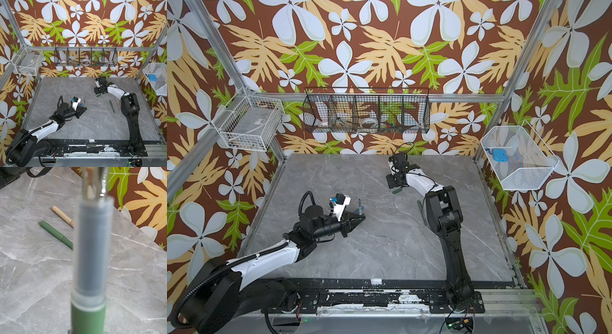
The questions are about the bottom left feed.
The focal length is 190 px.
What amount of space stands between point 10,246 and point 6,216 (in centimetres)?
7.6

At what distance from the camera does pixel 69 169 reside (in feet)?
2.310

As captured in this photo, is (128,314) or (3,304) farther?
(128,314)

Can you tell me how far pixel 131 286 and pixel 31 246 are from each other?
238 millimetres

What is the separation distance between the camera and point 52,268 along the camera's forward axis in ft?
1.159

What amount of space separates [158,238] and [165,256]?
0.103 metres

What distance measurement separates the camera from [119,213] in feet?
2.187

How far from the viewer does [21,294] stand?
0.290 m

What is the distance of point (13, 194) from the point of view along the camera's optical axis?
0.435m

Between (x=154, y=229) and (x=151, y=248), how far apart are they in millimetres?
114

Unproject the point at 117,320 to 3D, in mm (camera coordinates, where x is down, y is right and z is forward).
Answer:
(120, 62, 349)

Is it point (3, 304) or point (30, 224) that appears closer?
point (3, 304)

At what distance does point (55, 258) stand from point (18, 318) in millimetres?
133

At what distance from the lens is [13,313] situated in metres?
0.265

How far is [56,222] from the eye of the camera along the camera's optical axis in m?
0.448

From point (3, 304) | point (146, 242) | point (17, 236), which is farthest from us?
point (146, 242)

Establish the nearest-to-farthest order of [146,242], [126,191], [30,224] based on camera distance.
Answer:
1. [30,224]
2. [146,242]
3. [126,191]

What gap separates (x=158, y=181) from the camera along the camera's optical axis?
0.630 meters

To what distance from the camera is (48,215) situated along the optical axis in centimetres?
45.0

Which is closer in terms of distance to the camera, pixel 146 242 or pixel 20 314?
pixel 20 314

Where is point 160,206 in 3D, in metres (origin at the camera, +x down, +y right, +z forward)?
(-0.145, 0.271, 0.656)

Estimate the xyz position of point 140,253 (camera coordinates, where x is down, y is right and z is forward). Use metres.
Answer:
(0.009, 0.169, 0.551)

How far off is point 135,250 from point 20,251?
0.337 meters
